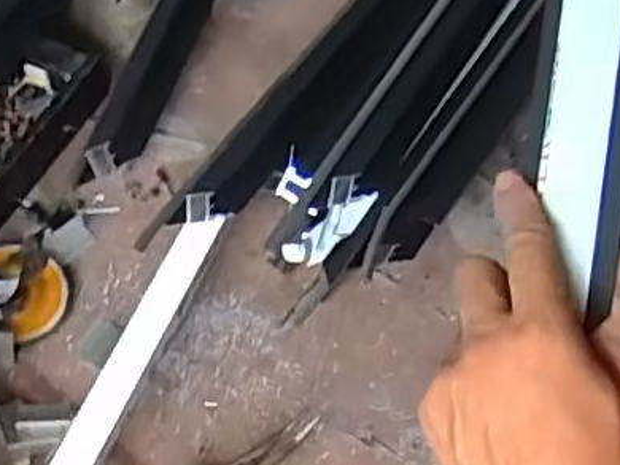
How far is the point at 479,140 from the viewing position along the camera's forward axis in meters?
0.734

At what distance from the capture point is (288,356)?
661 millimetres

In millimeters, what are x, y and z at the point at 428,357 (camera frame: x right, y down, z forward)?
(88, 94, 671)

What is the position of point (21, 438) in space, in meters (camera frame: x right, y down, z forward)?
(-0.196, 0.141, 0.607)

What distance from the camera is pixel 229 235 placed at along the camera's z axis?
0.705 m

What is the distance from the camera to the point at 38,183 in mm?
717

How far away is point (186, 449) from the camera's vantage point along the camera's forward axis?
0.621 metres

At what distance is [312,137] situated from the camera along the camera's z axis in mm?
729

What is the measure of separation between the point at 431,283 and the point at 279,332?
0.125 meters

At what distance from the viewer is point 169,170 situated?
735 millimetres

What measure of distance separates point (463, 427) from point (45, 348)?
0.386 metres

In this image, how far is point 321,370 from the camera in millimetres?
657

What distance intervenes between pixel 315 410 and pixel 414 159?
210mm

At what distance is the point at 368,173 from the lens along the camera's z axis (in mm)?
699

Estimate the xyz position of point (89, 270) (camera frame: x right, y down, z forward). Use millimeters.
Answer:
(-166, 30, 689)
